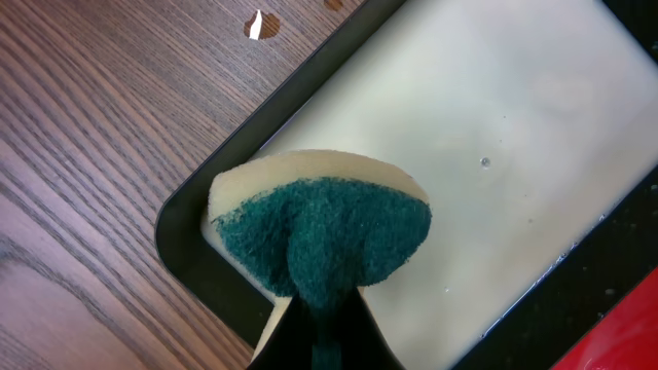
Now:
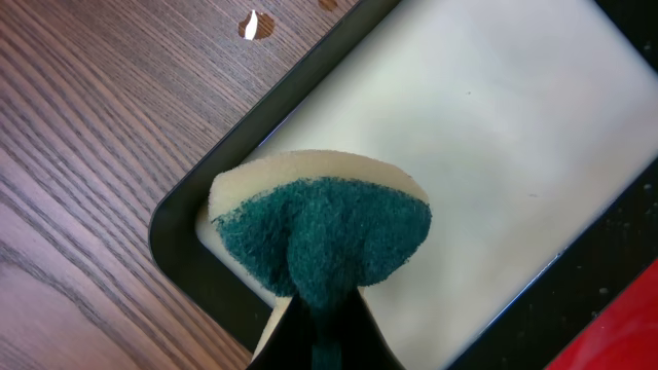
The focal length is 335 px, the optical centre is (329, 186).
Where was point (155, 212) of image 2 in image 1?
[161, 211]
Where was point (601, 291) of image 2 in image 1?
[608, 292]
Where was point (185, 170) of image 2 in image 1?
[191, 169]
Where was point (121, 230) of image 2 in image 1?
[127, 229]
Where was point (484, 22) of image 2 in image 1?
[490, 21]
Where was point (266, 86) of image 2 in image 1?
[272, 86]
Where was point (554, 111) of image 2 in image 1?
[560, 111]
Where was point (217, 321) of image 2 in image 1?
[222, 319]
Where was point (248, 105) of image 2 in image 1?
[253, 104]
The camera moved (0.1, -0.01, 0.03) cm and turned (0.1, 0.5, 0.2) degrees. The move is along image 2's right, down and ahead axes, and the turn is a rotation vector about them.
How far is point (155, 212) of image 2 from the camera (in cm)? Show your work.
Same point in image 1: (161, 211)
Lens distortion: small
Corrected for the turn = (161, 211) rotated by (-0.1, -0.5, -0.2) degrees = (157, 212)
Shift in x = 157 − 155 = 2 px, too small to triangulate
Estimated depth ≈ 14.5 cm
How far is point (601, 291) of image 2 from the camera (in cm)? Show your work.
Same point in image 1: (608, 292)
Lens distortion: small
Corrected for the turn = (608, 292) rotated by (-0.1, -0.5, -0.2) degrees = (604, 291)
Shift in x = 604 − 601 = 3 px, too small to triangulate
Estimated depth ≈ 16.6 cm
